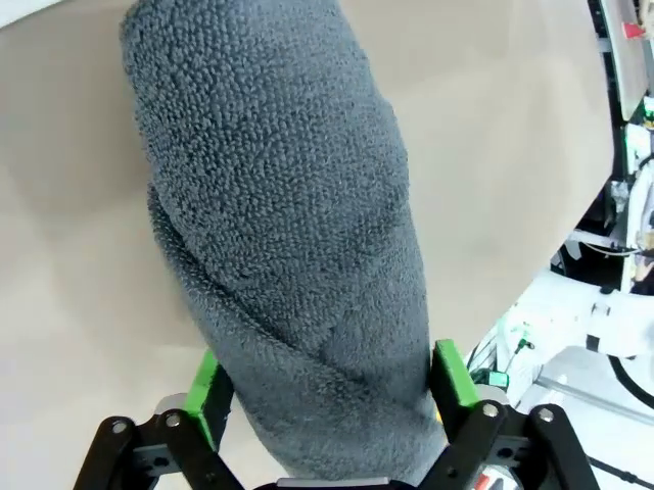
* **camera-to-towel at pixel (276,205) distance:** 92 mm
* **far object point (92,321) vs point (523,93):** Point (523,93)
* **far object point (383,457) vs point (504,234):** Point (504,234)
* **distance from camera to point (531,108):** 306 mm
